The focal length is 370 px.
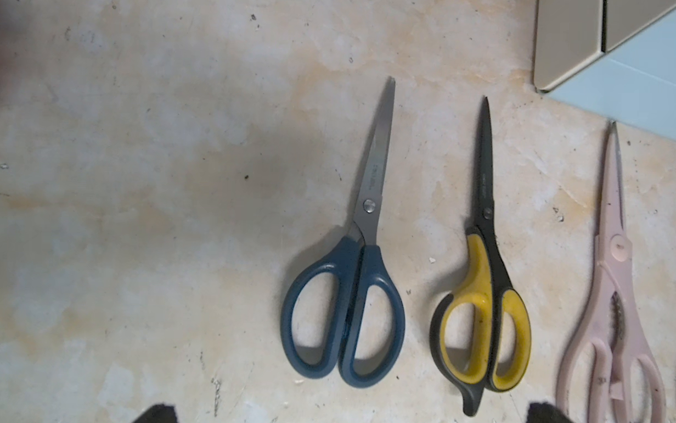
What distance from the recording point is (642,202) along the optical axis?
0.255 meters

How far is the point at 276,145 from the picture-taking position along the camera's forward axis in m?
0.209

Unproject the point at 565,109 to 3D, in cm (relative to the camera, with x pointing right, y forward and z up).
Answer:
(16.4, 25.4, 6.8)

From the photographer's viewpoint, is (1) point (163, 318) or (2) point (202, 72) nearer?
(1) point (163, 318)

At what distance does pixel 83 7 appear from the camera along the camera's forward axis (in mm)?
202

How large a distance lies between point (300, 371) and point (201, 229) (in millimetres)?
84

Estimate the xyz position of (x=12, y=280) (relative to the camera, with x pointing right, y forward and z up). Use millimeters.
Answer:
(-146, 176, -29)

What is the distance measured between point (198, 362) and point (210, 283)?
3.6 cm

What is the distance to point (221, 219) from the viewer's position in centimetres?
19.7

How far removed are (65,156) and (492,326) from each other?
9.34 inches

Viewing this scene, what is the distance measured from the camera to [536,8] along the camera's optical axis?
26.3cm

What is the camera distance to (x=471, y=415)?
7.51 inches

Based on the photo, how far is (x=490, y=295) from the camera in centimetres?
20.6

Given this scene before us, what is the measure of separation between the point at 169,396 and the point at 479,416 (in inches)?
6.51

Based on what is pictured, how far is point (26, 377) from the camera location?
0.171 m

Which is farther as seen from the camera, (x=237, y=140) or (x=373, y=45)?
(x=373, y=45)

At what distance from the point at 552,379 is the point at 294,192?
0.190 meters

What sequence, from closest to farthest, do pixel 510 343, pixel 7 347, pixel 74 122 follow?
pixel 7 347 < pixel 74 122 < pixel 510 343

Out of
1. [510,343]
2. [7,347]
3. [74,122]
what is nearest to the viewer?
[7,347]

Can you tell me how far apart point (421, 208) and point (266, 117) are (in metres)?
0.102

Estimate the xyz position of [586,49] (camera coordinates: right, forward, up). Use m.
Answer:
(0.144, 0.204, 0.087)

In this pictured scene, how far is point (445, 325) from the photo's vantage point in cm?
21.1

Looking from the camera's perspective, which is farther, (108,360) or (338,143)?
(338,143)
